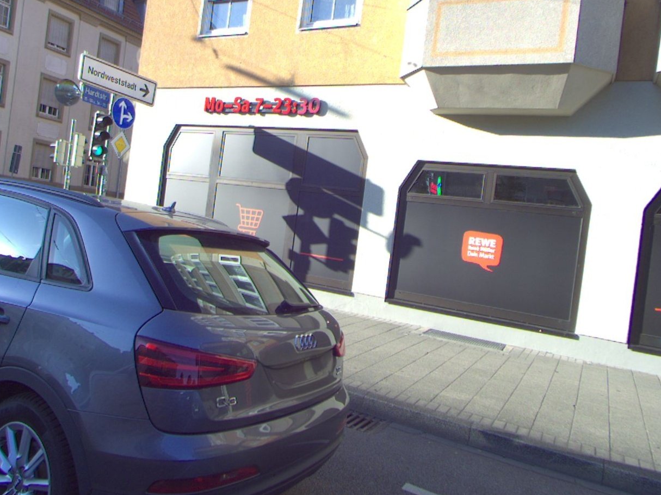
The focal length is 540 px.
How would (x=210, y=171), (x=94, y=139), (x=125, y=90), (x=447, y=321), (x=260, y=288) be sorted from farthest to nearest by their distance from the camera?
(x=94, y=139)
(x=210, y=171)
(x=125, y=90)
(x=447, y=321)
(x=260, y=288)

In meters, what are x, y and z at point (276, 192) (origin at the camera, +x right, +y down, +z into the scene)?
(-1.10, -1.08, 10.66)

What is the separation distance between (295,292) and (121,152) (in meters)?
8.56

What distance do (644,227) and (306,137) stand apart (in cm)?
576

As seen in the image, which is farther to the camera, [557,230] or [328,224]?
[328,224]

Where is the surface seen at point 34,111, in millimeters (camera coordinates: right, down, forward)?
(-15503, -6855, 26675)

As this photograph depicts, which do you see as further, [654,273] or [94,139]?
[94,139]

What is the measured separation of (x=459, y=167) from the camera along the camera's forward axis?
30.4 feet

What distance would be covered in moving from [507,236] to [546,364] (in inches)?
81.9

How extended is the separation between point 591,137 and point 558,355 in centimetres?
321

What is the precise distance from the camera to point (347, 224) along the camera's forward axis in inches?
396

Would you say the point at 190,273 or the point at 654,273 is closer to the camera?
the point at 190,273

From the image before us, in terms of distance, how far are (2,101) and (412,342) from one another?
84.4ft

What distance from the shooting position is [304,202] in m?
10.4

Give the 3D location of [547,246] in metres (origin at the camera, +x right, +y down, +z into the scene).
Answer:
(3.36, -0.02, 8.75)

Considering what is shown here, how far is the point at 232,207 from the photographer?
11161 mm

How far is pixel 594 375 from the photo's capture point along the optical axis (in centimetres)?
755

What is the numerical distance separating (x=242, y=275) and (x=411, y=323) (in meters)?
7.02

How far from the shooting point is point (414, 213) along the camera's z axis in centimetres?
957

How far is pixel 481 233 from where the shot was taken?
9.12 metres

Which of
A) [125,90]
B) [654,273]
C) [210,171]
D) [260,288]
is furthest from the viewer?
[210,171]

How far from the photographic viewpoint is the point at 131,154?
12.3 meters

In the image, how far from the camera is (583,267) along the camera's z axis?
8.50m
